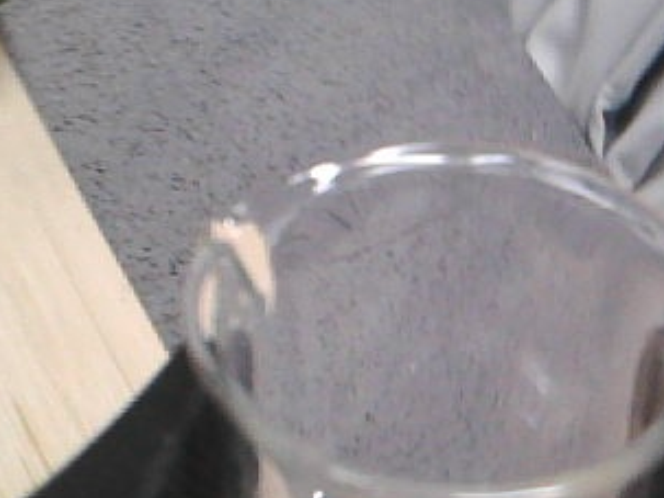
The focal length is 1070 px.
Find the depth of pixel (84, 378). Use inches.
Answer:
11.9
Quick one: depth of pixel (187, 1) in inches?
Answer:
17.3
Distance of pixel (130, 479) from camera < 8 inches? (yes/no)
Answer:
yes
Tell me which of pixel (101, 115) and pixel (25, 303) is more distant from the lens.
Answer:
pixel (101, 115)
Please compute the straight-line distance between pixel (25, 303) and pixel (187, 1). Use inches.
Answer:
7.0
